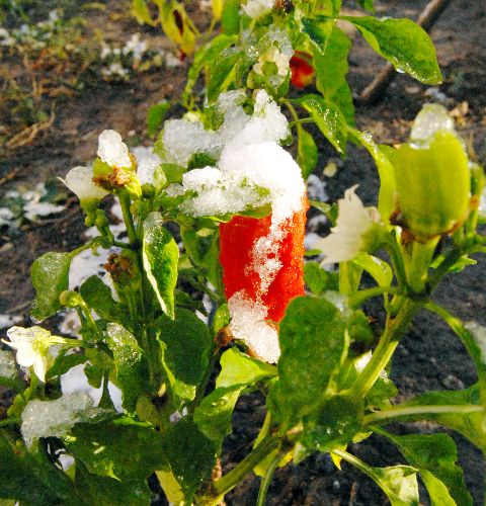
[INFO] the green leaf @ 310,350 major axis length (cm): 5
[INFO] the white flower @ 348,230 overall length (cm): 3
[INFO] the red pepper @ 243,260_width (cm): 4
[INFO] farther from lens, the green stem @ 419,412 or the red pepper @ 243,260: red pepper
[INFO] the green stem @ 419,412 actual length (cm): 5
